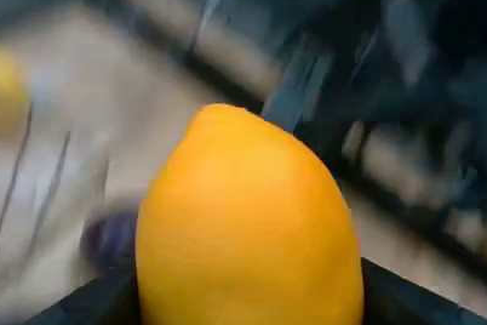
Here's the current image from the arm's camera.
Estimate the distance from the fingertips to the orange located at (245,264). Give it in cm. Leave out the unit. 3.3
